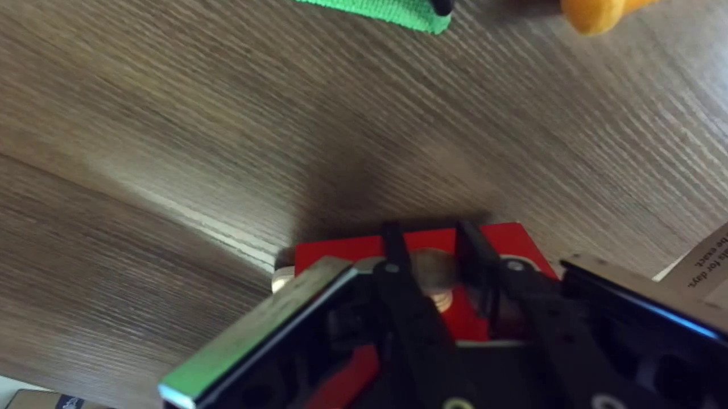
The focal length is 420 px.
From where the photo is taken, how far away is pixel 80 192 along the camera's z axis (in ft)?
0.673

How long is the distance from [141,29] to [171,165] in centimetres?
6.1

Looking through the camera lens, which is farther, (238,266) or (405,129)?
(238,266)

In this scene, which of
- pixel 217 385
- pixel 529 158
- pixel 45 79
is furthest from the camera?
pixel 529 158

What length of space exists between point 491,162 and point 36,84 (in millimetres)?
210

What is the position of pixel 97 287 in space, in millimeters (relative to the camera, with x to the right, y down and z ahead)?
(-150, 46, 235)

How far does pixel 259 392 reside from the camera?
85 mm

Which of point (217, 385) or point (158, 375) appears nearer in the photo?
point (217, 385)

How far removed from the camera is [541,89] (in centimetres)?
19.5

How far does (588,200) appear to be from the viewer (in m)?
0.231

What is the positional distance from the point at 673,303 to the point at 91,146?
22.8 cm

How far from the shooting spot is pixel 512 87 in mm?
194

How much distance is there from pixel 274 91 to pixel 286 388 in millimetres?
136

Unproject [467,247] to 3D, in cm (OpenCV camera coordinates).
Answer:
(3.6, 1.5, 14.5)

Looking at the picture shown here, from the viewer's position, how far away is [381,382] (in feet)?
0.284

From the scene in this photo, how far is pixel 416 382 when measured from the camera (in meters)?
0.075

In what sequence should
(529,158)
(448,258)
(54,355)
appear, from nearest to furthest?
1. (448,258)
2. (529,158)
3. (54,355)

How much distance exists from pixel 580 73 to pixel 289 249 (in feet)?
0.557

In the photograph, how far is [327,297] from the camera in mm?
111

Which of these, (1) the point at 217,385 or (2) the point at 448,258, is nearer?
(1) the point at 217,385

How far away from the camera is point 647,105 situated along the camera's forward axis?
20.3cm

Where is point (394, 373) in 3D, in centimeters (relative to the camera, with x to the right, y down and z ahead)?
(0.6, 3.6, 8.8)

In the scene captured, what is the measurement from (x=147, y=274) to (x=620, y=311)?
0.226 meters
